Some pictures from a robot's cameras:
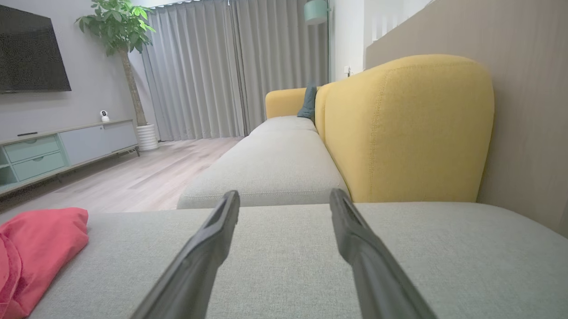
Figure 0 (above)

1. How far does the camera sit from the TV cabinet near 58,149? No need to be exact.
6 ft
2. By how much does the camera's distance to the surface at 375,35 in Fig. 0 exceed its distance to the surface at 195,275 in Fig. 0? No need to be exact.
5 ft
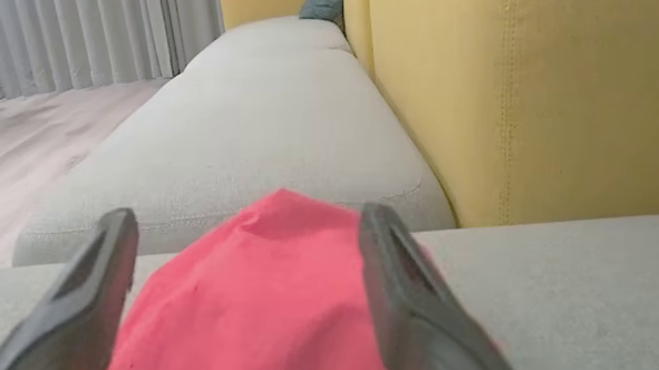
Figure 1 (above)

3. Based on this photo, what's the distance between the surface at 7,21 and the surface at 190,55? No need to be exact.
4 ft
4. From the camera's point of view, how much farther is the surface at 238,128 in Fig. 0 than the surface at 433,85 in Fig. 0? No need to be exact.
11 ft
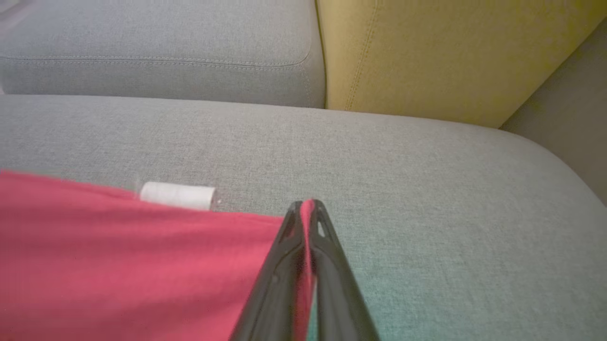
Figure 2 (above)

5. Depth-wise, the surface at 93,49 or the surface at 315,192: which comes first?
The surface at 315,192
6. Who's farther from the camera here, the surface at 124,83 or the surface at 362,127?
The surface at 124,83
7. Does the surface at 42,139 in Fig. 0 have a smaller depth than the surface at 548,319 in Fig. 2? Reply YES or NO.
NO
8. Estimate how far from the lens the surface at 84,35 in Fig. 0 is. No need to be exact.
9 ft
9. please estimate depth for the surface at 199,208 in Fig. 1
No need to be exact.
2 ft
